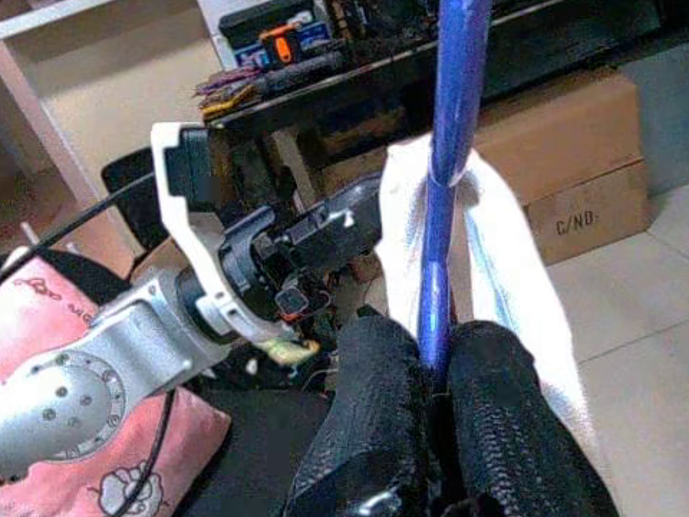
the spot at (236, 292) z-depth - 30.3 cm
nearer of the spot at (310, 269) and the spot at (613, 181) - The spot at (310, 269)
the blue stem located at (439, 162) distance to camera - 8.8 cm
